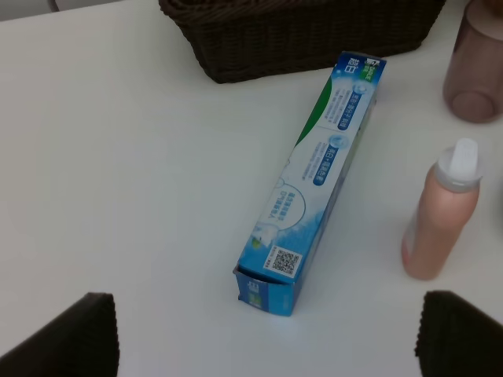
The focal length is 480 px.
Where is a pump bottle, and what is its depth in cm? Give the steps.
Position in the image: (440, 221)
Endpoints: (420, 199), (469, 219)
Apparent span = √((469 − 420)² + (219 − 199)²) = 53 px
Physical span ≈ 3.2 cm
Depth = focal length × physical span ÷ apparent span = 480 × 3.2 ÷ 53 = 29.0 cm
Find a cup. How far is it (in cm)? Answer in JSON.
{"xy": [475, 59], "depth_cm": 39.9}
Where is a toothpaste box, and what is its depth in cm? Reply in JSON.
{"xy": [314, 177], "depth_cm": 35.4}
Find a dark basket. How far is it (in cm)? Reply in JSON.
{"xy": [306, 32], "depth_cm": 45.8}
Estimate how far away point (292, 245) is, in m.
0.32
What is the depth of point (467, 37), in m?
0.39
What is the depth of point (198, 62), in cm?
51.9
